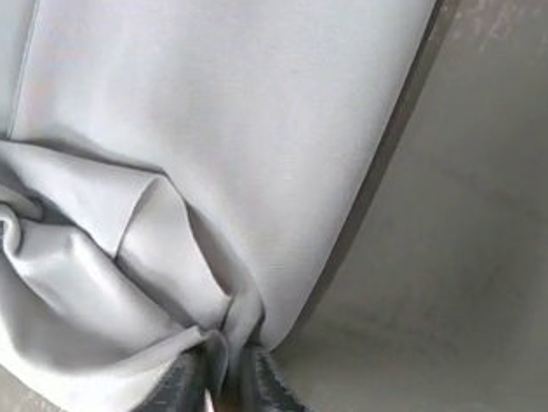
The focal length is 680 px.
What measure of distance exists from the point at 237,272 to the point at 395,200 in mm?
35

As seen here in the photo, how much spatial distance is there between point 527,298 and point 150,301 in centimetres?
7.5

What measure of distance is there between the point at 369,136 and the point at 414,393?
0.05 m

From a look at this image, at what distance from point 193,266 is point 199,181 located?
0.058 feet

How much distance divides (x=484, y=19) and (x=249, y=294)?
0.219 feet

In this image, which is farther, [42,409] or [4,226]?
[42,409]

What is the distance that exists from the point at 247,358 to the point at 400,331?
31mm

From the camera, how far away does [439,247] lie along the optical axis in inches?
4.93

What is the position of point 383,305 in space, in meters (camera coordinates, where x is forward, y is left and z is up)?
(0.133, -0.021, -0.019)

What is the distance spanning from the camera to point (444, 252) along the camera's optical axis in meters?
0.12

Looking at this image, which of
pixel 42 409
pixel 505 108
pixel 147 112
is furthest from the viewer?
pixel 42 409

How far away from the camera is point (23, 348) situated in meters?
0.15

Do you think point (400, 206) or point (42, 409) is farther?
point (42, 409)

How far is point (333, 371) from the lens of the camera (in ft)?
0.47

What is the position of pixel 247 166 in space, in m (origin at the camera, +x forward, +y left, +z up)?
(0.133, 0.005, 0.008)

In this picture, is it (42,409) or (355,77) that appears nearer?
(355,77)

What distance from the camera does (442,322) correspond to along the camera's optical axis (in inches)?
5.08

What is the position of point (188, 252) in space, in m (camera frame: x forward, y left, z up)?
(0.139, 0.018, -0.010)

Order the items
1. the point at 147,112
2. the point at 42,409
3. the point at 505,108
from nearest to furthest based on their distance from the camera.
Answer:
the point at 505,108, the point at 147,112, the point at 42,409

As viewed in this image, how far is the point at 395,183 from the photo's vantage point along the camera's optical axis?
12.5 cm

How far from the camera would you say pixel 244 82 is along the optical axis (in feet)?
0.42

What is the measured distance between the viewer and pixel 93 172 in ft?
0.46

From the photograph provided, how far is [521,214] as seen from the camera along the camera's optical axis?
118 millimetres
